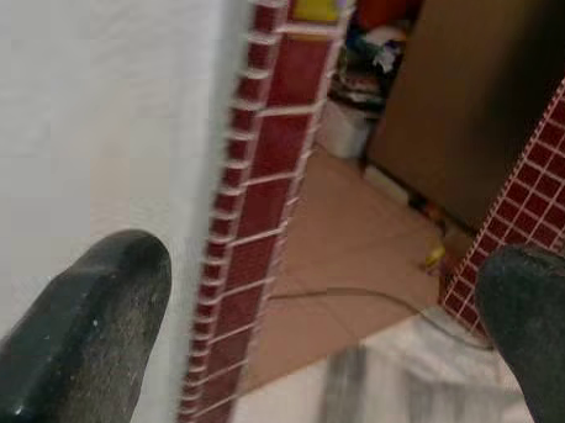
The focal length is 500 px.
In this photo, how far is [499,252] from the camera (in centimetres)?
9.9

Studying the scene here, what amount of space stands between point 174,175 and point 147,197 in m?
0.022

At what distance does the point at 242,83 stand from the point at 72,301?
26.2 centimetres

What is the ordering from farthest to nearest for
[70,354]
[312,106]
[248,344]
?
[248,344] → [312,106] → [70,354]

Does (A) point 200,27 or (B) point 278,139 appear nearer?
(A) point 200,27

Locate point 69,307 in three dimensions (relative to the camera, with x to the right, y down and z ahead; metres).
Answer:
(-0.029, 0.013, 0.069)

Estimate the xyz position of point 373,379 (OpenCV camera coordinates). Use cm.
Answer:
(20.3, 37.6, 111.6)

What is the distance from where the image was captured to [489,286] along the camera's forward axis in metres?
0.098

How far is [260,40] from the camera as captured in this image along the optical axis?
0.991ft

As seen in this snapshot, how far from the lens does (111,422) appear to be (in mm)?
72

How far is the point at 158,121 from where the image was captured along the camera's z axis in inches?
11.68

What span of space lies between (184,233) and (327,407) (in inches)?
30.99

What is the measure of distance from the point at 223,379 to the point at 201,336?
0.263 ft

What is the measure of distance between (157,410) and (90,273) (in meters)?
0.424

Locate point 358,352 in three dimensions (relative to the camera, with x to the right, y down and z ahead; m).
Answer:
(0.178, 0.329, 1.169)

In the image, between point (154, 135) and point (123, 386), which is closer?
point (123, 386)

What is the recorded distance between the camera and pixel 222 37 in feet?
0.955

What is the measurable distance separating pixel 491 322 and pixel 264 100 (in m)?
0.252

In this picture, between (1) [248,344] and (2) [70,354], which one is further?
(1) [248,344]

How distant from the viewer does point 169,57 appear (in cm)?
27.7

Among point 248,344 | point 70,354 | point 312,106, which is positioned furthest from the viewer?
point 248,344

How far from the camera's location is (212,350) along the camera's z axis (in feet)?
1.474

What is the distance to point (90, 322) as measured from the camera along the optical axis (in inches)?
2.64
